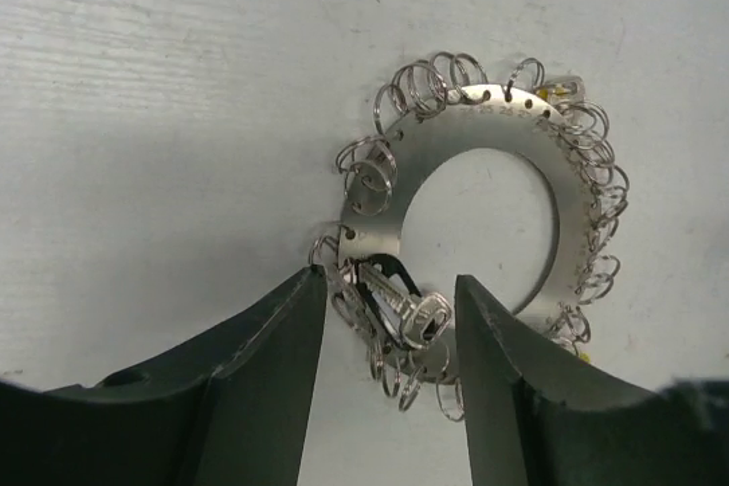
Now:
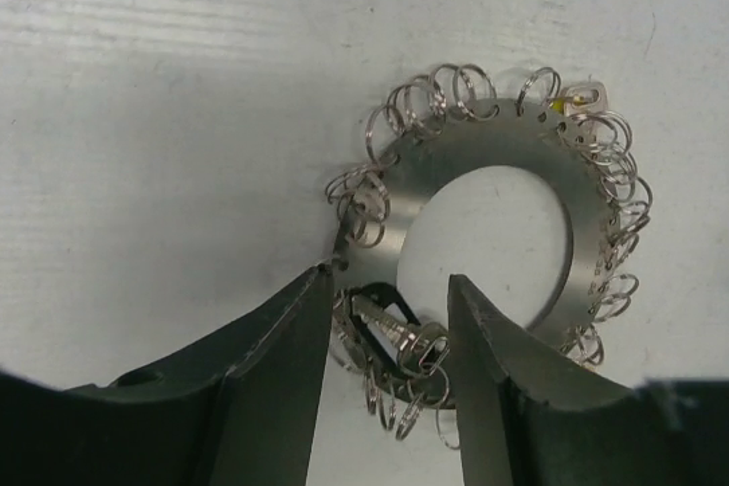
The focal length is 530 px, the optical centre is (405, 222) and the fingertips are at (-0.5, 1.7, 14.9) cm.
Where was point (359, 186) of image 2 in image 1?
[367, 158]
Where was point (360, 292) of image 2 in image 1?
[365, 261]
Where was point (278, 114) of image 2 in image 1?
[294, 89]
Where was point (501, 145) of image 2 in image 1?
[493, 128]
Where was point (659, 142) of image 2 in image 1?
[632, 137]
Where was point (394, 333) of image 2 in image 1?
[396, 303]
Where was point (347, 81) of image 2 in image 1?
[355, 63]
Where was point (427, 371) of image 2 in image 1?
[428, 342]
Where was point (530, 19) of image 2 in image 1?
[516, 18]
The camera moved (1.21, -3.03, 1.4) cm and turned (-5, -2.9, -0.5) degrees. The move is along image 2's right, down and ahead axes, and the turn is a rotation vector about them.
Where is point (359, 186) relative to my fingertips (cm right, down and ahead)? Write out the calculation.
Match in image 1: (367, 158)
Lens distortion: small
Without the rotation = (367, 158) rotated by (5, 2.9, 0.5) degrees = (394, 110)
Disparity in y = 110 - 186 = -76 px
Pixels from centre = 110 - 222 = -112 px
Depth = (focal length * move down - pixels from centre * move ahead) / disparity = (530 * (-3.03) - (-112) * 1.4) / (-76) = (-1605.9 - (-156.8)) / (-76) = -1449.1 / (-76) = 19.1 cm
Right of the camera = (x - centre x) * depth / focal length = (359 - 405) * 19.1 / 530 = -1.7 cm
Down from the camera = (y - centre y) * depth / focal length = (186 - 222) * 19.1 / 530 = -1.3 cm
Offset = (right, down, depth) - fingertips = (-1.7, -1.3, 19.1) - (-0.5, 1.7, 14.9) = (-1.2, -3.0, 4.2) cm
Would closing now pinch that exact spot? no
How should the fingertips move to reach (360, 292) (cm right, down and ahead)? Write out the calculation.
Match in image 1: (365, 261)
Lens distortion: small
Without the rotation = (365, 261) rotated by (5, 2.9, 0.5) degrees = (392, 214)
Disparity in y = 214 - 292 = -78 px
Pixels from centre = 214 - 222 = -8 px
Depth = (focal length * move down - pixels from centre * move ahead) / disparity = (530 * (-3.03) - (-8) * 1.4) / (-78) = (-1605.9 - (-11.2)) / (-78) = -1594.7 / (-78) = 20.4 cm
Right of the camera = (x - centre x) * depth / focal length = (360 - 405) * 20.4 / 530 = -1.7 cm
Down from the camera = (y - centre y) * depth / focal length = (292 - 222) * 20.4 / 530 = 2.7 cm
Offset = (right, down, depth) - fingertips = (-1.7, 2.7, 20.4) - (-0.5, 1.7, 14.9) = (-1.2, 1.0, 5.5) cm
Would closing now pinch that exact spot? no
